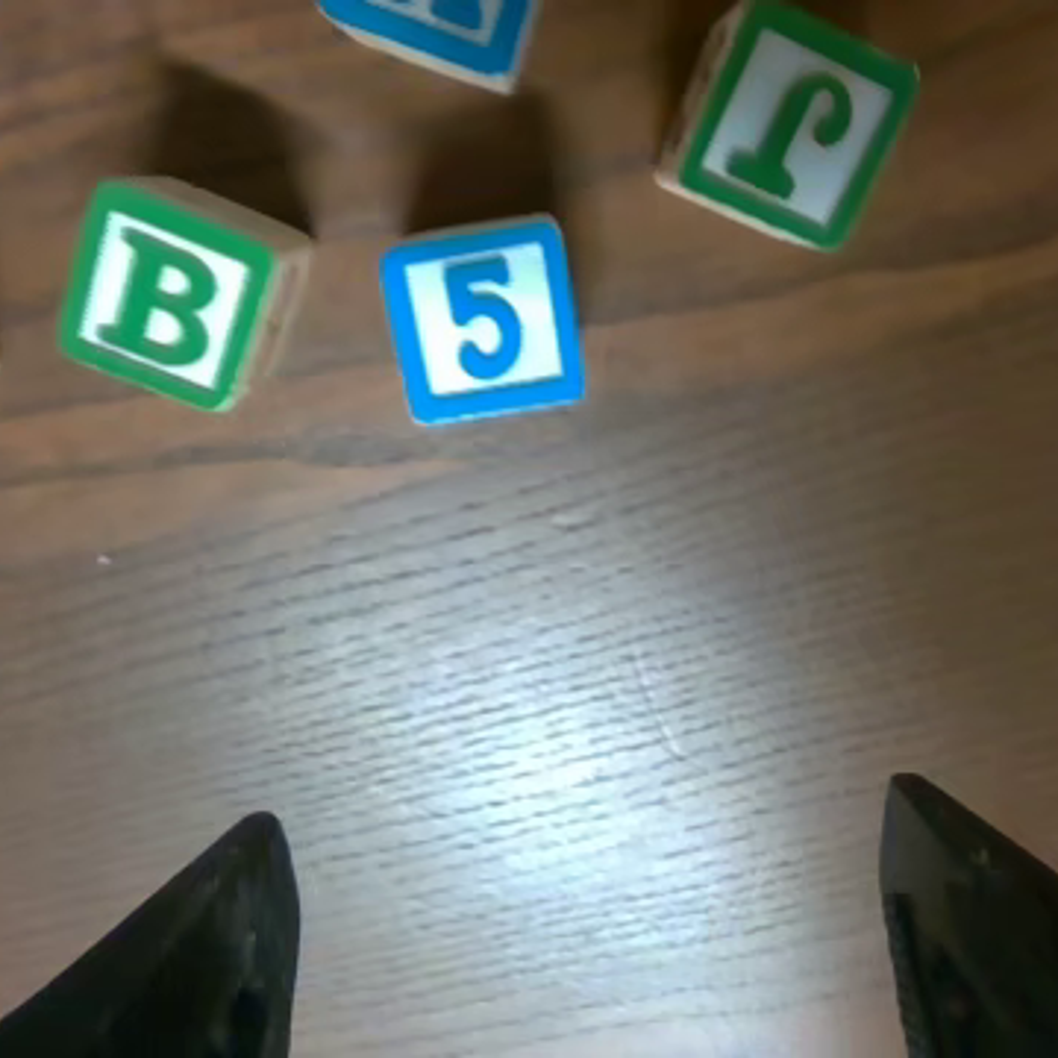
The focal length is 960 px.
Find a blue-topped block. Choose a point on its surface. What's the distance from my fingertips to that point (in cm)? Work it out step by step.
Where the fingertips would meet: at (556, 875), depth ≈ 9.5 cm
Blue-topped block: at (480, 283), depth ≈ 15.5 cm
Forward = object depth - fingertip depth = 15.5 - 9.5 = 6.0 cm
Right of the fingertips ≈ -1.2 cm
Down from the fingertips ≈ -7.4 cm
Distance = √(forward² + right² + down²) = √(6.0² + (-1.2)² + (-7.4)²) = 9.6 cm
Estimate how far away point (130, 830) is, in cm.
22.6
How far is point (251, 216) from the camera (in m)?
0.169
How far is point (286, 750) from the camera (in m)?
0.220
